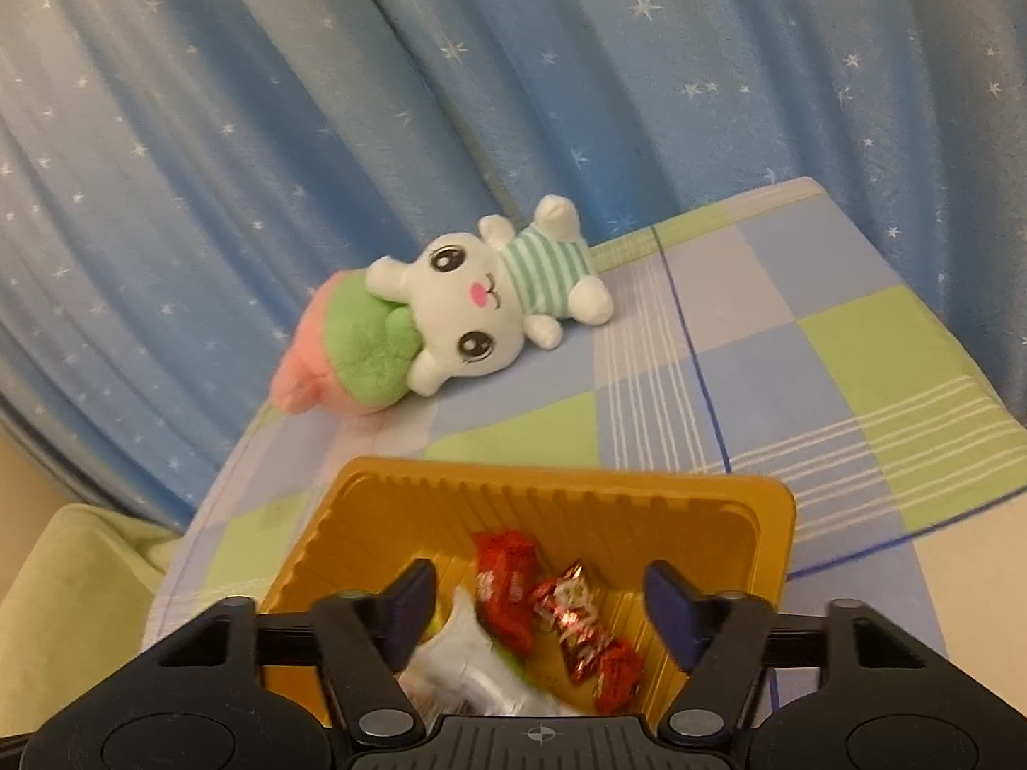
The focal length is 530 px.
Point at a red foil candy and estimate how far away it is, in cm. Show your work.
Position in the image: (508, 562)
Edges: (476, 595), (528, 593)
Span in the image = √((528 − 476)² + (595 − 593)²) = 52 px
Physical span ≈ 2.6 cm
Depth = focal length × physical span / span in the image = 530 × 2.6 / 52 = 26.5 cm
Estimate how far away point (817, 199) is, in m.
0.401
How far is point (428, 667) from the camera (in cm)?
23.7
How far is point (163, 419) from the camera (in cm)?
95.1
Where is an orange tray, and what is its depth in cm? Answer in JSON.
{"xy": [724, 530], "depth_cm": 18.8}
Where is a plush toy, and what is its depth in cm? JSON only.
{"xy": [398, 326], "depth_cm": 43.1}
